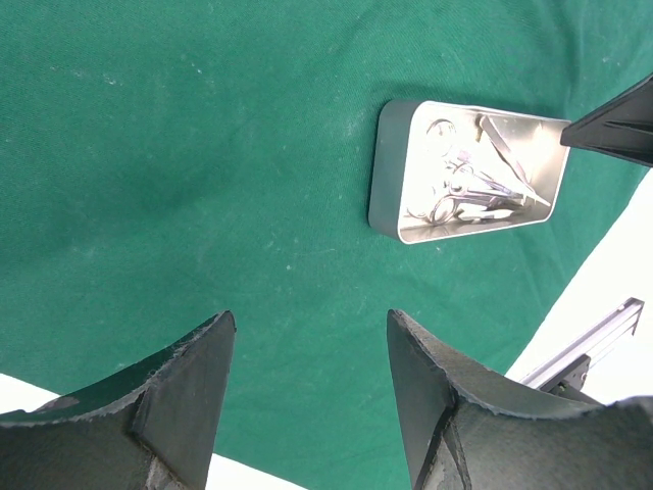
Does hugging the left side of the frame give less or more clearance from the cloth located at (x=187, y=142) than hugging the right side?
less
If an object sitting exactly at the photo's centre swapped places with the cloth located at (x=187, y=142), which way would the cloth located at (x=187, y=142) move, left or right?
right
